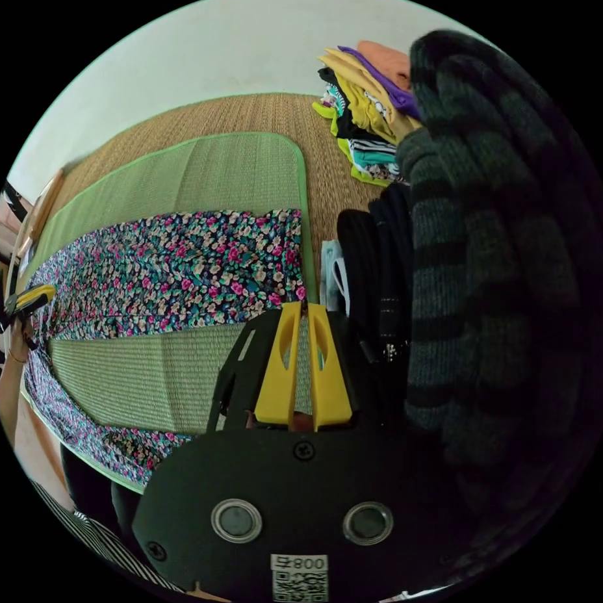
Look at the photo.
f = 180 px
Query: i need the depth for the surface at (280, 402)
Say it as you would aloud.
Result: Six centimetres.
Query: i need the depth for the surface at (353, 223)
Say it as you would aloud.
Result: Fourteen centimetres.
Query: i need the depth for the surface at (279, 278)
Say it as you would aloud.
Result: Twenty-two centimetres.
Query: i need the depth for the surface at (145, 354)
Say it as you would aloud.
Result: Nineteen centimetres.
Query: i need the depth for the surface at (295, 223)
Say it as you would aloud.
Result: Twenty-three centimetres.
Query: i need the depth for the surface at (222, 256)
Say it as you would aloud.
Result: Twenty-two centimetres.
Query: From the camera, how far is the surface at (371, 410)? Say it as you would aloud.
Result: Six centimetres.
